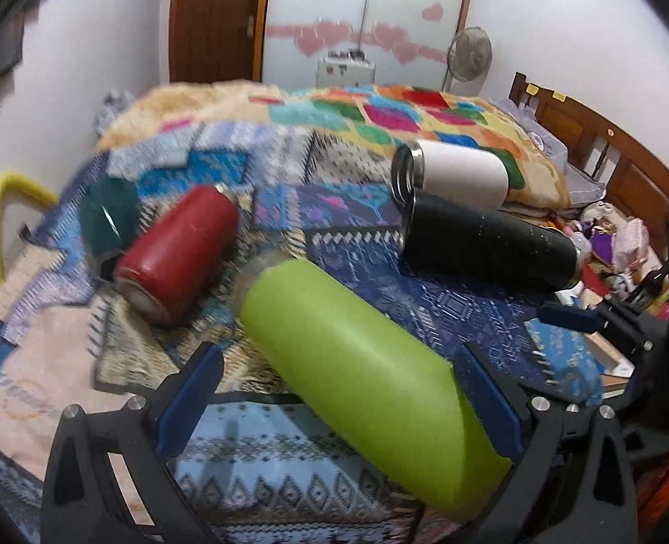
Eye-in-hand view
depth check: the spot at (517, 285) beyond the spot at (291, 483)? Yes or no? Yes.
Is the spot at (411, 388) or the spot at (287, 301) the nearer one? The spot at (411, 388).
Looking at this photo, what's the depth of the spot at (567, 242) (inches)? About 8.0 in.
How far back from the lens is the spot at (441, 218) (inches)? About 8.1 in.
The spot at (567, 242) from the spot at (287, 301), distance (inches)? About 10.6 in.
